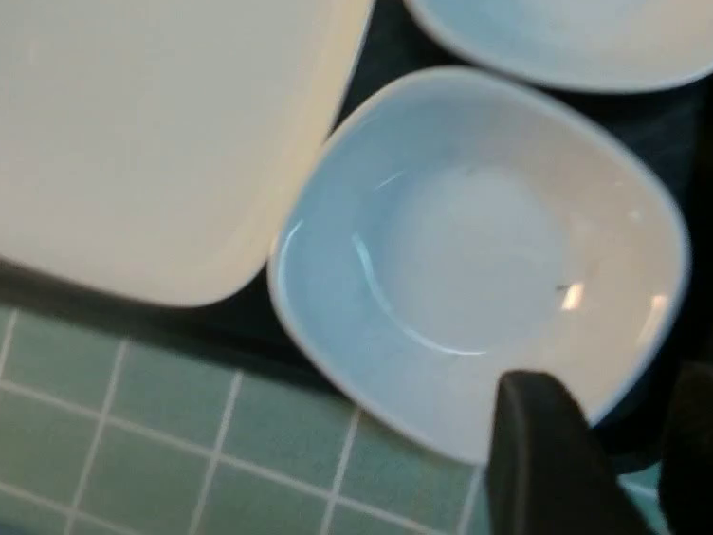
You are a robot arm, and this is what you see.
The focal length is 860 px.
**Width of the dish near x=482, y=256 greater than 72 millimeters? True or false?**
True.

